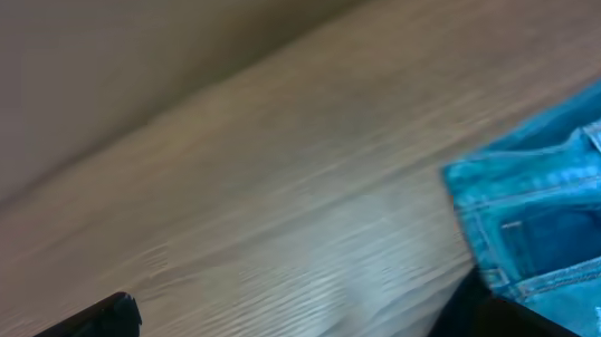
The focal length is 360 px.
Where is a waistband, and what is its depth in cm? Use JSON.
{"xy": [545, 159], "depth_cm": 26.8}
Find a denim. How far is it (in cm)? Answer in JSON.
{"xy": [560, 189], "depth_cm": 25.8}
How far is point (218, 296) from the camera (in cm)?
30.3
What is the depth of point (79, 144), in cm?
36.4
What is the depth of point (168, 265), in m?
0.324
